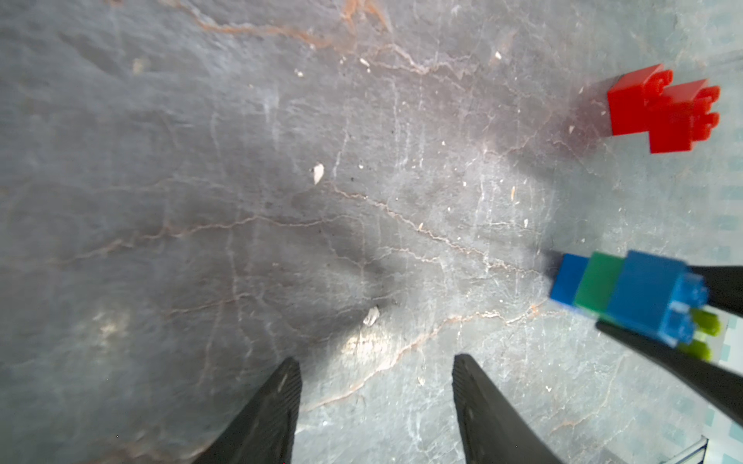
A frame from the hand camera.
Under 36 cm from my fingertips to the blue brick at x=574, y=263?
yes
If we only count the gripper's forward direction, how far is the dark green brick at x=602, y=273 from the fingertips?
6.1 cm
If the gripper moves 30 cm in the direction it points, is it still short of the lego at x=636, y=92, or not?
no
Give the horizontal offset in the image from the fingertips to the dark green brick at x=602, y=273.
right: 13.4 cm
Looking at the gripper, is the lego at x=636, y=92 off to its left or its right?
right
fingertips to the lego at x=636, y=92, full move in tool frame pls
right: 17.3 cm, up: 8.5 cm, forward: 12.7 cm
